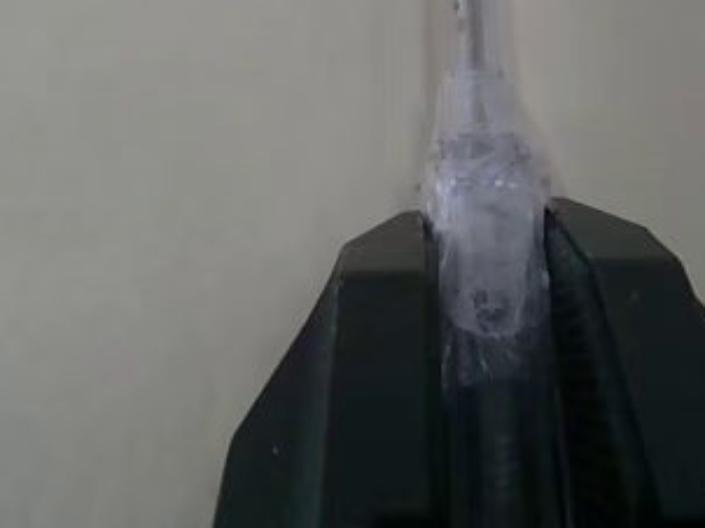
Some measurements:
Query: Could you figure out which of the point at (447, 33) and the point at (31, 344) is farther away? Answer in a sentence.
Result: I'd go with the point at (447, 33).
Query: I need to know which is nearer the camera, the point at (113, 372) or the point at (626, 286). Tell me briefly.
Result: the point at (626, 286)
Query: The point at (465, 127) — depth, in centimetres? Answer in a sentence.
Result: That's 10.0 centimeters.
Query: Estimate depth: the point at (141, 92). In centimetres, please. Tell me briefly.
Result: Somewhere near 12.3 centimeters.
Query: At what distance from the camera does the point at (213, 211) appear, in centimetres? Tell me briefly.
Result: 11.2 centimeters.
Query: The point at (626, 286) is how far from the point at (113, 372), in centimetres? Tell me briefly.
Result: approx 5.7 centimeters
